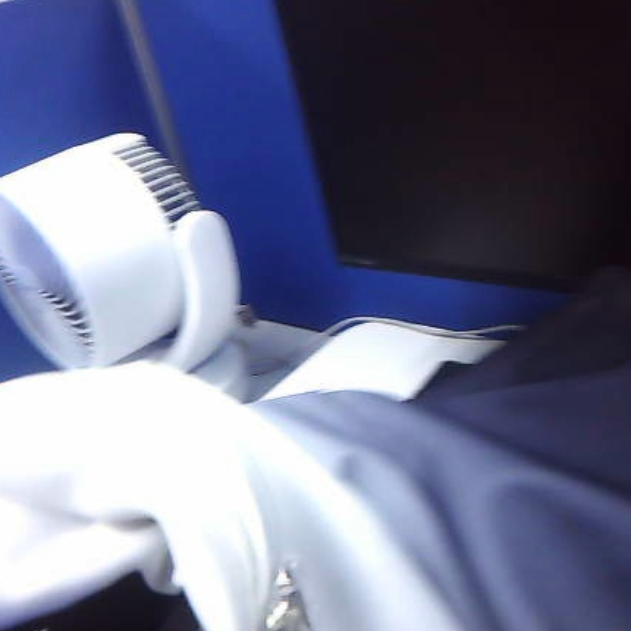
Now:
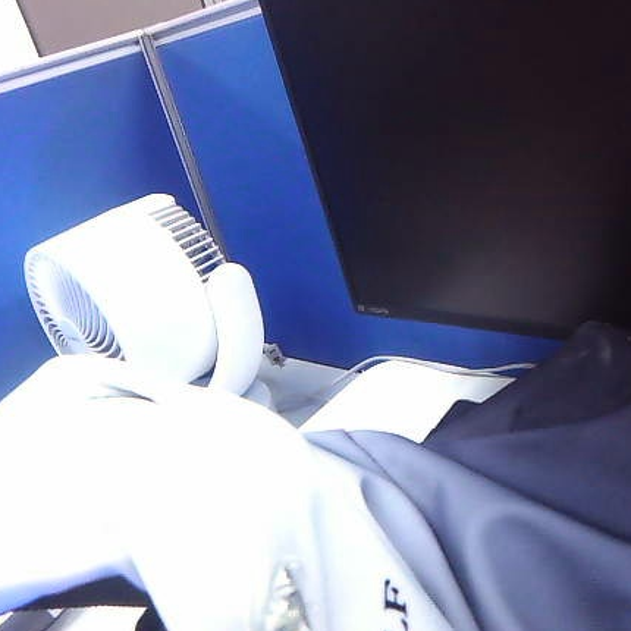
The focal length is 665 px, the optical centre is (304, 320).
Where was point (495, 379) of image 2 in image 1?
[482, 342]
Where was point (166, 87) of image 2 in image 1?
[137, 19]
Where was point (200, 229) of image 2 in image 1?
[172, 171]
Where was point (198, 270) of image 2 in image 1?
[167, 216]
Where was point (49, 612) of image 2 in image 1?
out of view
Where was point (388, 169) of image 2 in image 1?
[384, 100]
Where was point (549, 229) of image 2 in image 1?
[565, 169]
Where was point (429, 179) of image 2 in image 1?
[430, 111]
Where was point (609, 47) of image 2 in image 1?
out of view
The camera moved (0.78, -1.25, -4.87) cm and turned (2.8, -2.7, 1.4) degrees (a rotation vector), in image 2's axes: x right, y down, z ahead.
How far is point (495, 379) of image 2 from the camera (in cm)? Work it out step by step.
In image 1: (482, 342)
Lens distortion: small
With the camera's turn undone = (482, 342) rotated by (-2.8, 2.7, -1.4) degrees = (517, 370)
Shift in x = 517 - 495 = 22 px
Pixels from centre = 517 - 304 = 213 px
Depth = (focal length × move right - pixels from centre × move ahead) / shift = (665 × 0.78 - 213 × (-4.87)) / 22 = (518.7 - (-1037.31)) / 22 = 1556.01 / 22 = 70.7 cm
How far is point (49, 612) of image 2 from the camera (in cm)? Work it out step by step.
In image 1: out of view, so can't triangulate
Estimated depth ≈ 60.0 cm
